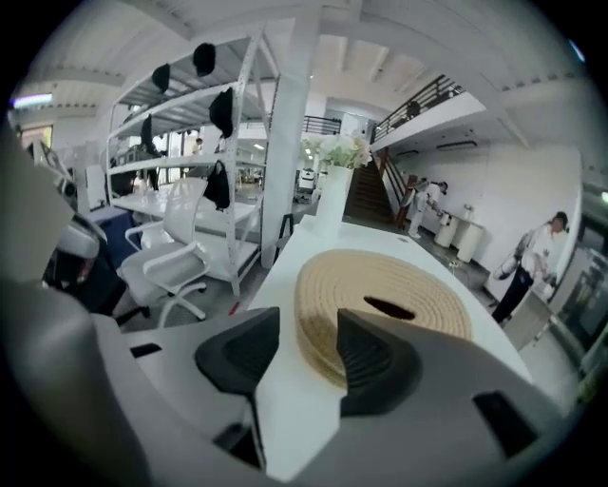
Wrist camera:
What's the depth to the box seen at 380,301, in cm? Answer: 14.0 cm
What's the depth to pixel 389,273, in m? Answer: 0.164 m
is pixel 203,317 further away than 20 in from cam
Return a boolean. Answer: True
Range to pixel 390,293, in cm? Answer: 14.5 cm
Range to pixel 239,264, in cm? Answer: 115.0 cm
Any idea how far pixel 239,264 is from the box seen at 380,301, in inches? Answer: 48.0 in
